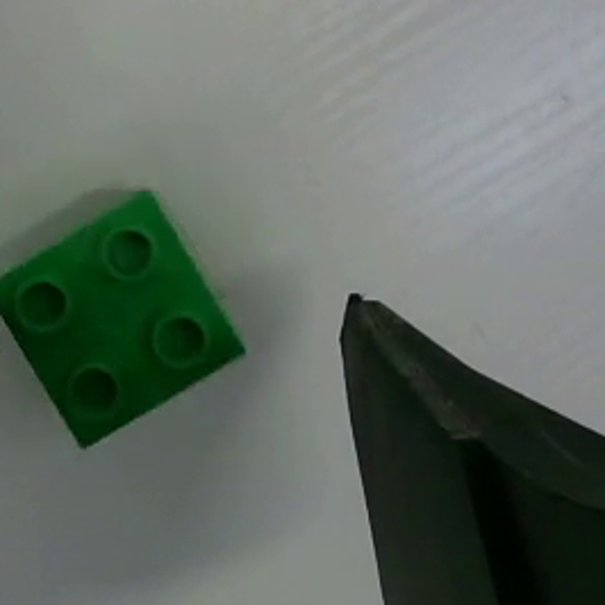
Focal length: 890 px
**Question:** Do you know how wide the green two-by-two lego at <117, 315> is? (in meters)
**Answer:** 0.032 meters

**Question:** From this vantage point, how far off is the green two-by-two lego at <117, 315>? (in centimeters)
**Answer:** Maybe 14.6 centimeters.

